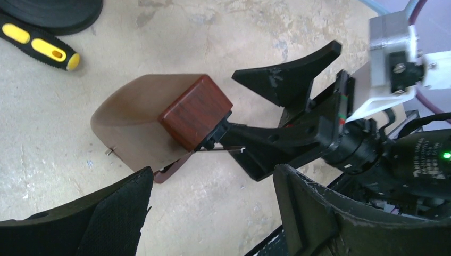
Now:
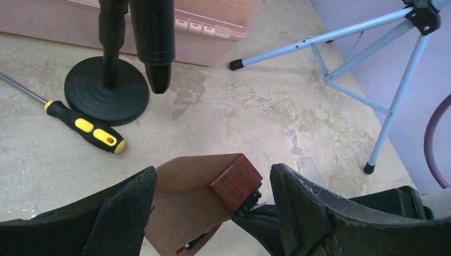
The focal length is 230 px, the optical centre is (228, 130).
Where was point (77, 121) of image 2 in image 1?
[5, 27]
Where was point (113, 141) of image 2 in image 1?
[62, 55]
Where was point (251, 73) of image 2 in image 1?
out of view
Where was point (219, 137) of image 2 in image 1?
[198, 49]
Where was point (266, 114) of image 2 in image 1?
[254, 21]
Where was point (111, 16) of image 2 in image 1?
out of view
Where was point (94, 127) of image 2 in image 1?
[31, 37]
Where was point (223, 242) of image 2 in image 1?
[203, 161]
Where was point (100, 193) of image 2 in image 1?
on the gripper
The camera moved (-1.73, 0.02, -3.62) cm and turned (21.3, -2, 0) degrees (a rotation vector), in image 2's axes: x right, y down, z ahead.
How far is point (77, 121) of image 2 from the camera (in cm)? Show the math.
In image 1: (5, 27)
Lens distortion: small
With the camera's turn undone = (5, 27) rotated by (-21.3, 2, 0) degrees = (38, 120)
Shift in x = 38 - 77 = -39 px
Pixels from centre = 38 - 228 = -190 px
Depth = (focal length * move right - pixels from centre * move ahead) / shift = (230 * (-1.73) - (-190) * (-3.62)) / (-39) = (-397.9 - 687.8) / (-39) = -1085.7 / (-39) = 27.8 cm
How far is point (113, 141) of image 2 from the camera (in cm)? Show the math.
In image 1: (62, 55)
Lens distortion: small
With the camera's turn undone = (62, 55) rotated by (-21.3, 2, 0) degrees = (81, 144)
Shift in x = 81 - 113 = -32 px
Pixels from centre = 81 - 228 = -147 px
Depth = (focal length * move right - pixels from centre * move ahead) / shift = (230 * (-1.73) - (-147) * (-3.62)) / (-32) = (-397.9 - 532.14) / (-32) = -930.04 / (-32) = 29.1 cm
